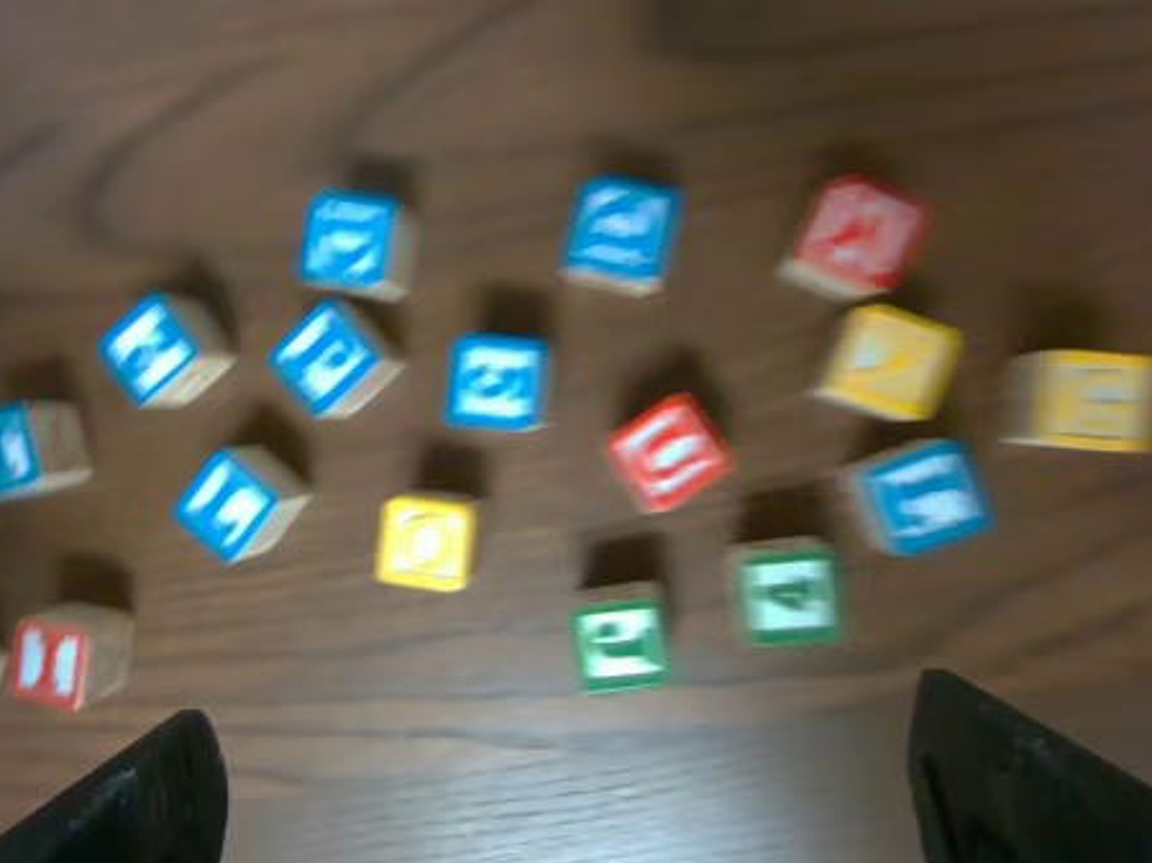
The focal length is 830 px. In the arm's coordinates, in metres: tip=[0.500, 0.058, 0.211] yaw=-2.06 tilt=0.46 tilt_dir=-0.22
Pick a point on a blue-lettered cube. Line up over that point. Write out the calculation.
Blue-lettered cube: at (500, 362)
Where the gripper would land: (619, 558)
Error right in the image ≈ -0.041 m
Error up in the image ≈ 0.070 m
Image right, in the arm's axes = (cos(yaw), sin(yaw)) = (cos(-2.06), sin(-2.06)) = (-0.470, -0.883)
Image up, in the arm's axes = (-sin(yaw), cos(yaw)) = (0.883, -0.470)
Move = error right * image right + error up * image up = -0.041 * (-0.470, -0.883) + 0.070 * (0.883, -0.470) = (0.081, 0.003) m
Goal = tip + move = (0.500, 0.058) + (0.081, 0.003) = (0.581, 0.061) m
Distance to move = sqrt(0.081^2 + 0.003^2) = 0.081 m
Lined up already (within 0.02 m)? 0.081 >= 0.02, so no
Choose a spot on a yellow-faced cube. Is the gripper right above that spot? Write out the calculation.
Yellow-faced cube: at (897, 349)
Where the gripper would land: (619, 558)
Error right in the image ≈ 0.090 m
Error up in the image ≈ 0.073 m
Image right, in the arm's axes = (cos(yaw), sin(yaw)) = (cos(-2.06), sin(-2.06)) = (-0.470, -0.883)
Image up, in the arm's axes = (-sin(yaw), cos(yaw)) = (0.883, -0.470)
Move = error right * image right + error up * image up = 0.090 * (-0.470, -0.883) + 0.073 * (0.883, -0.470) = (0.022, -0.114) m
Goal = tip + move = (0.500, 0.058) + (0.022, -0.114) = (0.522, -0.056) m
Distance to move = sqrt(0.022^2 + (-0.114)^2) = 0.116 m
Lined up (within 0.02 m)? 0.116 >= 0.02, so no
